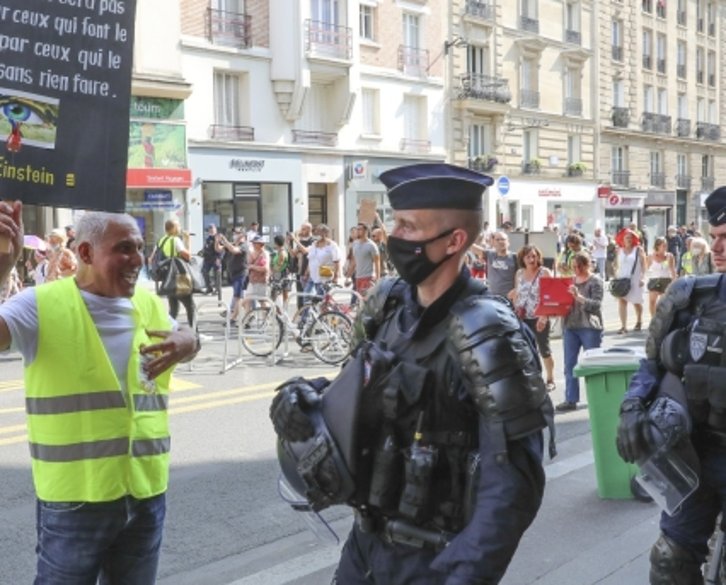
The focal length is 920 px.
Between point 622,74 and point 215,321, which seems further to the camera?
point 622,74

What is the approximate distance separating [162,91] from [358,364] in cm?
2259

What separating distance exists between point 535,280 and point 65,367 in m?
7.21

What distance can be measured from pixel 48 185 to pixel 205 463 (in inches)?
165

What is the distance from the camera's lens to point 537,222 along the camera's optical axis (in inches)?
1462

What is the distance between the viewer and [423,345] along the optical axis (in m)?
2.41

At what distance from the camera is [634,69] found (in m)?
42.7

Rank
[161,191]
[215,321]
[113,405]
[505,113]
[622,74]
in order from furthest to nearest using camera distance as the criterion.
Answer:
[622,74], [505,113], [161,191], [215,321], [113,405]

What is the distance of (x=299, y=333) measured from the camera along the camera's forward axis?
12156 millimetres

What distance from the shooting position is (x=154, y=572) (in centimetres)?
300

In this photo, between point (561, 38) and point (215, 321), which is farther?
point (561, 38)

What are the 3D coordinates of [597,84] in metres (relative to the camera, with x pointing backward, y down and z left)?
(-39.95, -9.03, -10.18)

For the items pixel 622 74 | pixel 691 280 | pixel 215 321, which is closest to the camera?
pixel 691 280

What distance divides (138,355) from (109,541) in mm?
580

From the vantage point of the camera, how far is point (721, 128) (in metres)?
50.9

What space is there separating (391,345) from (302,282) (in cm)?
1459

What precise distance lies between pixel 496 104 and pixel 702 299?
103 ft

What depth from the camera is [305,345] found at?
12092mm

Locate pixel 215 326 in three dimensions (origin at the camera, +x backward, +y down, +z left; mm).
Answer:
(-16158, 595, 2569)

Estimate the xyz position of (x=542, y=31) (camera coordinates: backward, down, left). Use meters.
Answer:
(-37.04, -10.48, -7.23)

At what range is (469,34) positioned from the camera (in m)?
33.3

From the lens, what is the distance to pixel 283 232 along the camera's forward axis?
27.5 meters

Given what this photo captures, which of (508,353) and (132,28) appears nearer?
(508,353)
